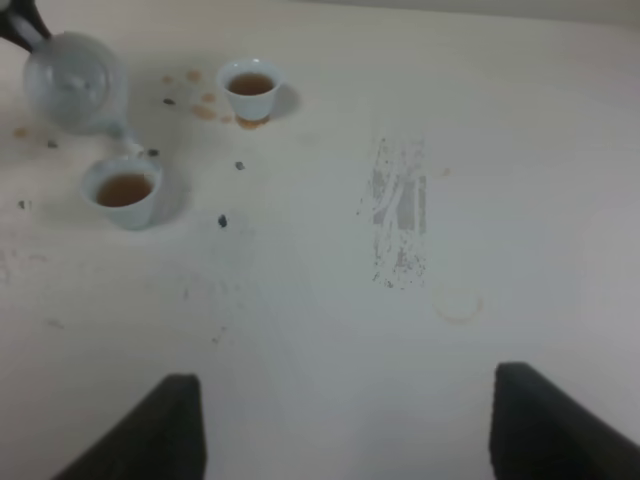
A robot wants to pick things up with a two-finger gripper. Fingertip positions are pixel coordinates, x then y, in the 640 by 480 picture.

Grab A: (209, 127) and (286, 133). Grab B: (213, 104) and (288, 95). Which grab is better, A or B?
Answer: B

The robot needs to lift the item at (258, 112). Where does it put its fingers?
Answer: [[211, 103], [292, 100]]

